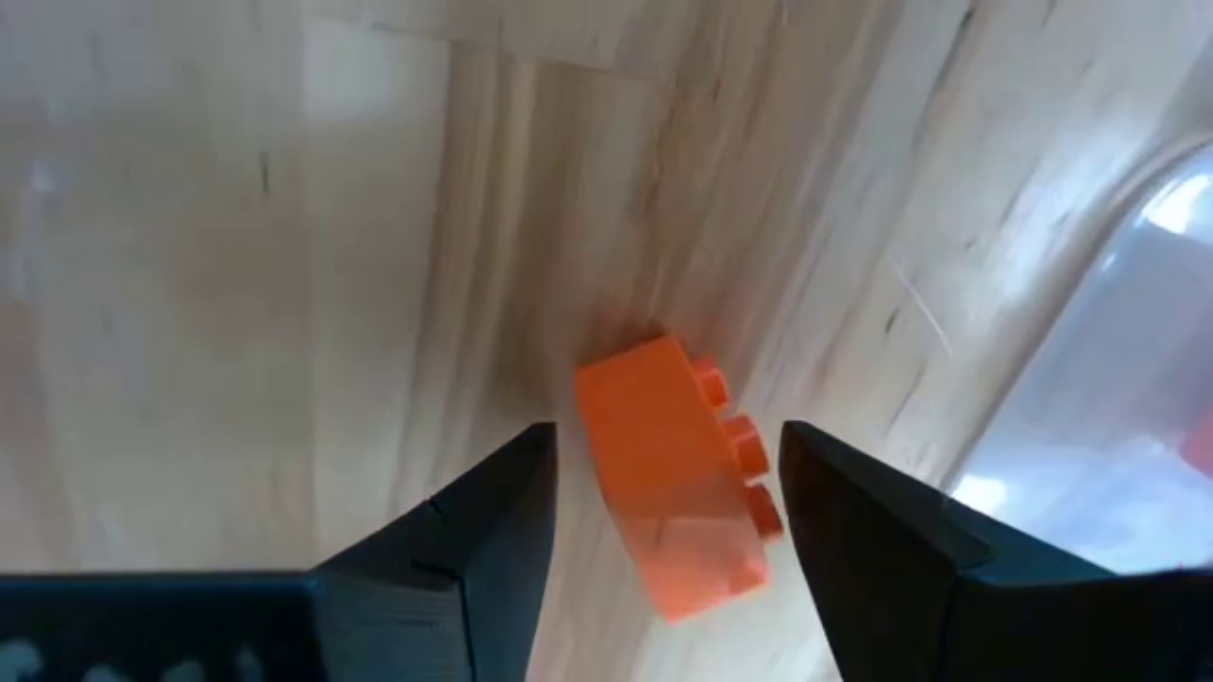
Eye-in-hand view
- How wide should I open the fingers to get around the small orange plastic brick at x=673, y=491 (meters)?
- Approx. 0.021 m.
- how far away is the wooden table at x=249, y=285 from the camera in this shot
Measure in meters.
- Approx. 0.089 m.
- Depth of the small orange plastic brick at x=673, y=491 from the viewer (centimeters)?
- Approx. 9.0 cm.
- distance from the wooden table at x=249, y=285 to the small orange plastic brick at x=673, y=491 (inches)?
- Approx. 2.7 in.
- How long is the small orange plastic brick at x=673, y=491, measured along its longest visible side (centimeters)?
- Approx. 4.3 cm.
